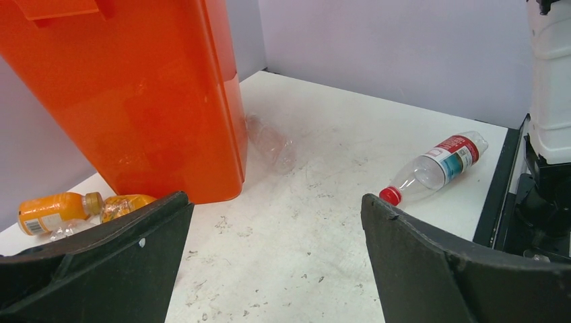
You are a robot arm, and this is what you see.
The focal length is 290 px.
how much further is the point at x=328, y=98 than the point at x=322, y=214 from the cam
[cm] 28.4 centimeters.
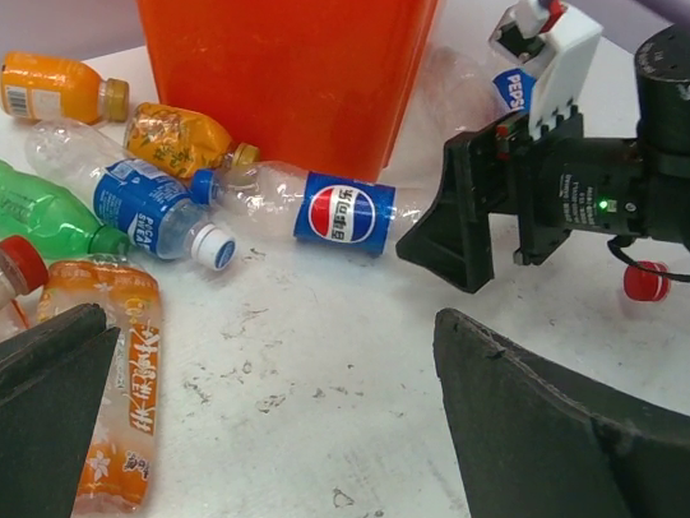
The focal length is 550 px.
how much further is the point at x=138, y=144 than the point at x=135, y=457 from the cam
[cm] 14.6 centimeters.
